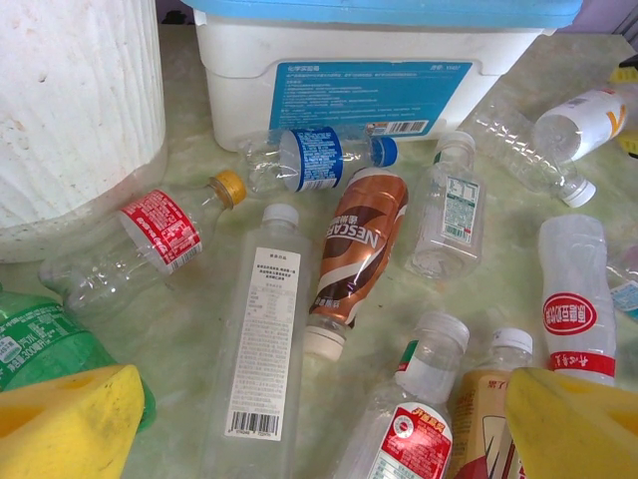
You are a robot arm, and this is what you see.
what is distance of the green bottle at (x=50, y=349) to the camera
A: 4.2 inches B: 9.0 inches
B

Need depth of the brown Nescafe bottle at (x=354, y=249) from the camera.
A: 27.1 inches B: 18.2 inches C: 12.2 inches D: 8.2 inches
C

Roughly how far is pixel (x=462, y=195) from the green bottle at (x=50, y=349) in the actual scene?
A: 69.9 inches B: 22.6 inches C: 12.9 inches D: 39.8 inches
C

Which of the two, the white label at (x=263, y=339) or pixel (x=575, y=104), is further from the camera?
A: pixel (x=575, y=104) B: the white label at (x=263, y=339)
A

